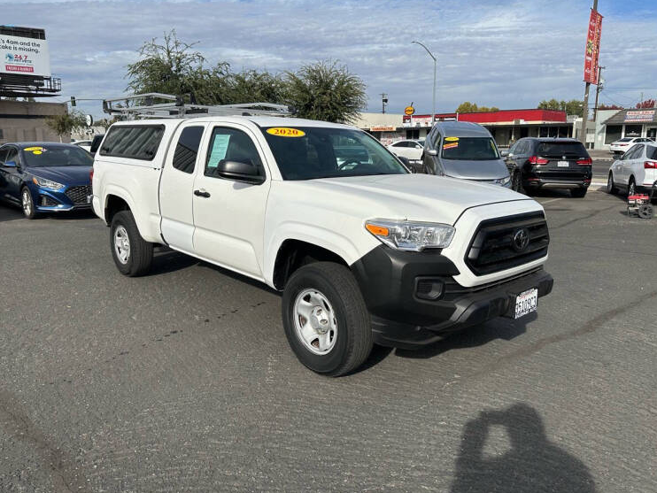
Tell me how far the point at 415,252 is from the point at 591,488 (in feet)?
5.09

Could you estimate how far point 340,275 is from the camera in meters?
3.64

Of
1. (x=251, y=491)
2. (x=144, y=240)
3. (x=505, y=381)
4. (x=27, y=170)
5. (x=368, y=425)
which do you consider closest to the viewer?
(x=251, y=491)

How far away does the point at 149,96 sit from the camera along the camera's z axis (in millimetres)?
6763

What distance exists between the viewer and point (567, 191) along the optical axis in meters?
17.4

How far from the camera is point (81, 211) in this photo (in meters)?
11.5

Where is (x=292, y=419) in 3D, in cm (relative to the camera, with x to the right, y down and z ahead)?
(-22, 106, 333)

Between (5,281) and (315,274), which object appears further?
(5,281)

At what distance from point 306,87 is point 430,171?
1720 cm

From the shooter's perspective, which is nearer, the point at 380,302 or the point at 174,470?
the point at 174,470

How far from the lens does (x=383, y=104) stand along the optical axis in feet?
248

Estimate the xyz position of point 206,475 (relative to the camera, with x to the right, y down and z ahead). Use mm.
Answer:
(-620, 1166, 2777)

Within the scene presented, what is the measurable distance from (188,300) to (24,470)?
9.42 feet

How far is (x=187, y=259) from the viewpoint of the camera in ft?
24.0

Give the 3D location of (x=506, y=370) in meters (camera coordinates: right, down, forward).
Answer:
(1.31, 0.91, 4.04)

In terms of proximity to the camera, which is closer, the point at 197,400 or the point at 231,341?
the point at 197,400

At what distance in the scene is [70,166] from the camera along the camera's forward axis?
11737 millimetres

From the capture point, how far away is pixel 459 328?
357cm

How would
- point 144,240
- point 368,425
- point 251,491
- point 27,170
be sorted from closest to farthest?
1. point 251,491
2. point 368,425
3. point 144,240
4. point 27,170

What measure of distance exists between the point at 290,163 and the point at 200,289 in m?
2.19

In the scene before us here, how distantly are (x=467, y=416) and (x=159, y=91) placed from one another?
24.8 metres

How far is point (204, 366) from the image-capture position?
404 centimetres

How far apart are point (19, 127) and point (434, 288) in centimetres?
6503
